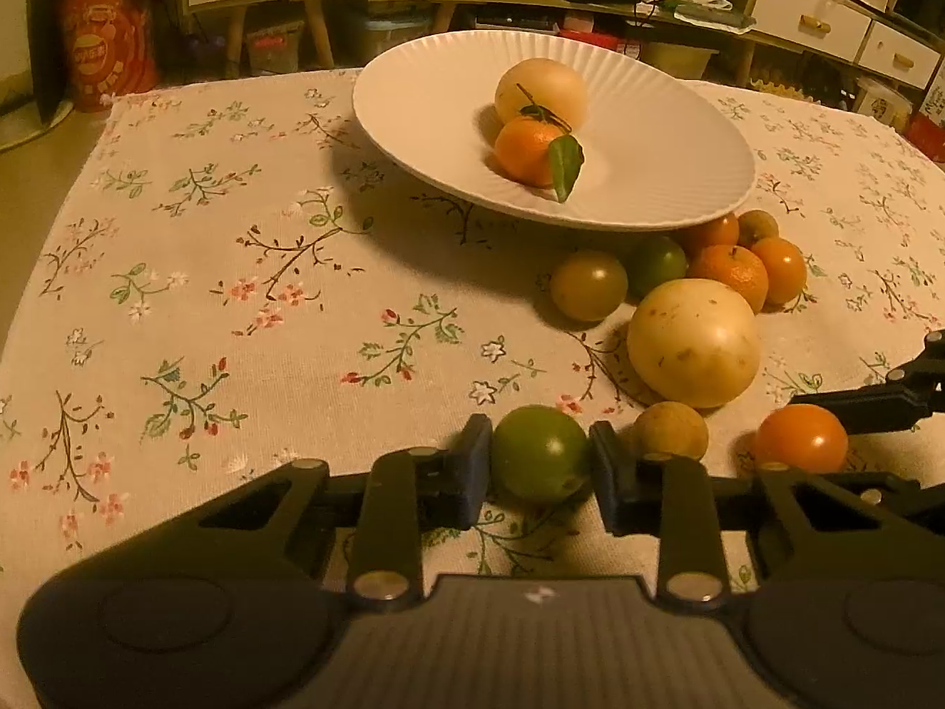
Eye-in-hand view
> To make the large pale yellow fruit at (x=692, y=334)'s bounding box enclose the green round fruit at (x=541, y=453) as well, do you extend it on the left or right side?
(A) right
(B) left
(B) left
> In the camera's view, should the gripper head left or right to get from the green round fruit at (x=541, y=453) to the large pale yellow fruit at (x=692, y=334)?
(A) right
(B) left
(A) right
